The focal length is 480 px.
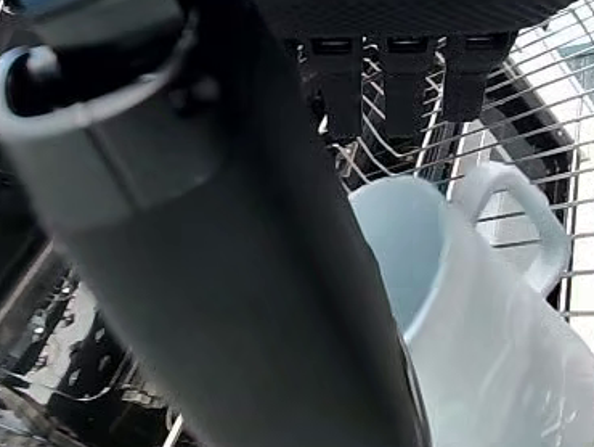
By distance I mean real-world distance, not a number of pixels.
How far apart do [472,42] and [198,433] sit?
0.348 feet

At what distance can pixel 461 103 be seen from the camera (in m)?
0.14

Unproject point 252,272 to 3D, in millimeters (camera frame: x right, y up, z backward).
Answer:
(-5, -6, -59)

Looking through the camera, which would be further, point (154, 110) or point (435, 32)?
point (435, 32)

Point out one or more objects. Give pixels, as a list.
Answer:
- cup (480, 328)

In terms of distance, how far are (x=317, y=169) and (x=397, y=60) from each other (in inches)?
2.94

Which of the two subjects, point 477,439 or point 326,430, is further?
point 477,439

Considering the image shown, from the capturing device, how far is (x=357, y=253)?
0.07 m

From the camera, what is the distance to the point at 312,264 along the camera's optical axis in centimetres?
6.4

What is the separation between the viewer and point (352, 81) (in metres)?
0.13

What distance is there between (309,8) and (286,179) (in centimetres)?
3.3

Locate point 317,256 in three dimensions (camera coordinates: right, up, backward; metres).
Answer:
(0.003, -0.004, -0.064)

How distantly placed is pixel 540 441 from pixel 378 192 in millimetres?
111

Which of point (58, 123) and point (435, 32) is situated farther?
point (435, 32)

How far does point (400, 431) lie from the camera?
84 mm

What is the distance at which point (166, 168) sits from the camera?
51 millimetres

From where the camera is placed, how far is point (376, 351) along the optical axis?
75 mm

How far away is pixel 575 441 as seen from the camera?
18.7 centimetres
